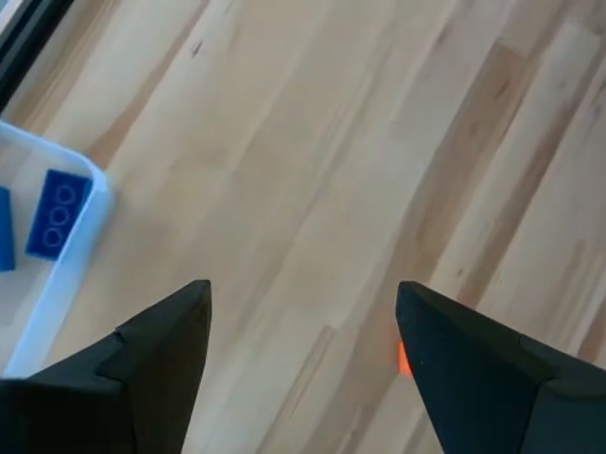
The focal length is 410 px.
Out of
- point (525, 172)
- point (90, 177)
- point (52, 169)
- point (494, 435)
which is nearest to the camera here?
point (494, 435)

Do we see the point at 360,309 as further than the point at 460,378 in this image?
Yes

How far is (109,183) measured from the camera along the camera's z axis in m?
0.314

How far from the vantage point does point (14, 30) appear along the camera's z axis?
0.299m

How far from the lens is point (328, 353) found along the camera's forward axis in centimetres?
32.8

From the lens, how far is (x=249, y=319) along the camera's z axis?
1.061 ft

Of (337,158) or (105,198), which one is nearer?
(105,198)

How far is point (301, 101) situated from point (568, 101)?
0.229 m

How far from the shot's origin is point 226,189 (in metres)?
0.327

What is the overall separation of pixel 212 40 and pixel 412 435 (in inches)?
14.16

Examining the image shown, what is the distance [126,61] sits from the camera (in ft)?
1.061

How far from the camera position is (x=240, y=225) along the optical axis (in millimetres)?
327

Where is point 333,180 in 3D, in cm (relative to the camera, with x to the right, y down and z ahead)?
(2.5, -3.8, 33.8)

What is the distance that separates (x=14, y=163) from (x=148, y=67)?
0.130 meters

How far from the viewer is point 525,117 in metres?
0.358

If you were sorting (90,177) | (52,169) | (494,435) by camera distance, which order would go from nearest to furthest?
(494,435) < (52,169) < (90,177)

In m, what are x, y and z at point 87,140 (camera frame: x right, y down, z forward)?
(-0.172, -0.069, 0.314)

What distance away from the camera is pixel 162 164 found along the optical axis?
32.1 centimetres

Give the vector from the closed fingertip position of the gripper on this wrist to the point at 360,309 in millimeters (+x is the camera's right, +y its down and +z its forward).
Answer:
(43, 46, 223)

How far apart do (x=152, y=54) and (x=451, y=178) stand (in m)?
0.267

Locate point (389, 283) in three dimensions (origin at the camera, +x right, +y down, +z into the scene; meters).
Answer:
(0.069, 0.046, 0.337)

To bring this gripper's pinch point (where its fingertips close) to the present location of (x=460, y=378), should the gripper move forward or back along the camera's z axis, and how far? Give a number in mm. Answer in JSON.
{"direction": "back", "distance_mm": 30}

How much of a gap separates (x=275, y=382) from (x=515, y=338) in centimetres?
27.2

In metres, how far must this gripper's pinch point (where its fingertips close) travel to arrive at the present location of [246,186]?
0.231

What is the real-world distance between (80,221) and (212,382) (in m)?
0.159

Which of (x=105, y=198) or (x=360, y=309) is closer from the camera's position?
(x=105, y=198)

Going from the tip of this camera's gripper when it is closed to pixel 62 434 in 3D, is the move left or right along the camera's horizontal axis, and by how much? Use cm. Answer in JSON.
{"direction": "left", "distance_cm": 2.7}
